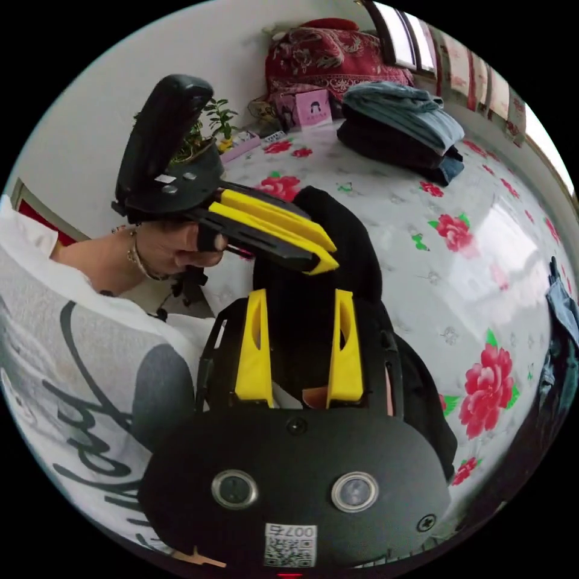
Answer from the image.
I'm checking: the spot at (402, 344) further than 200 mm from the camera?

yes

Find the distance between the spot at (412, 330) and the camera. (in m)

0.307 m

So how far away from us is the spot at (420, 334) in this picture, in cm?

29.8 cm

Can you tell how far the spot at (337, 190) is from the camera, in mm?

494 mm

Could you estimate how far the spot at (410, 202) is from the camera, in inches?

16.3 in

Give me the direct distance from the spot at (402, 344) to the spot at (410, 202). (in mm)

448 mm

